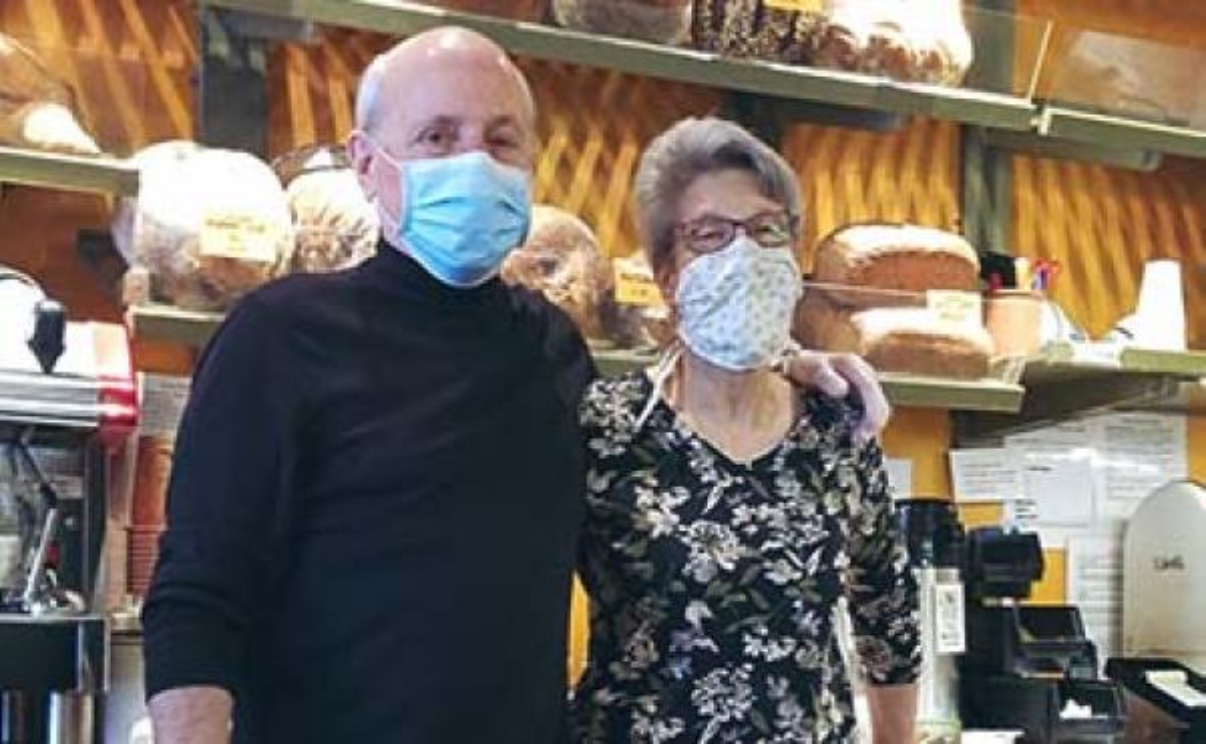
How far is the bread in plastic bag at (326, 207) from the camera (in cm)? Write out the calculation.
Edges: (316, 144), (338, 270)
Real size ≈ 17.5 cm
Size in pixels = sqrt((338 - 316)^2 + (270 - 144)^2) = 128 px
Focal length ≈ 1950 px
Depth = focal length * real size / size in pixels = 1950 * 17.5 / 128 = 266.6 cm
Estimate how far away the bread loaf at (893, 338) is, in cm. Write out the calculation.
Edges: (794, 321), (993, 353)
Real size ≈ 32.5 cm
Size in pixels = sqrt((993 - 794)^2 + (353 - 321)^2) = 202 px
Depth = focal length * real size / size in pixels = 1950 * 32.5 / 202 = 313.7 cm
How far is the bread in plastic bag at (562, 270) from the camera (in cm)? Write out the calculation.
Edges: (503, 266), (600, 335)
Real size ≈ 17.6 cm
Size in pixels = sqrt((600 - 503)^2 + (335 - 266)^2) = 119 px
Depth = focal length * real size / size in pixels = 1950 * 17.6 / 119 = 288.4 cm
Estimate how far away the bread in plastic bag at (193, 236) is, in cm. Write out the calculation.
Edges: (114, 226), (292, 226)
Real size ≈ 23.4 cm
Size in pixels = 292 - 114 = 178 px
Depth = focal length * real size / size in pixels = 1950 * 23.4 / 178 = 256.3 cm
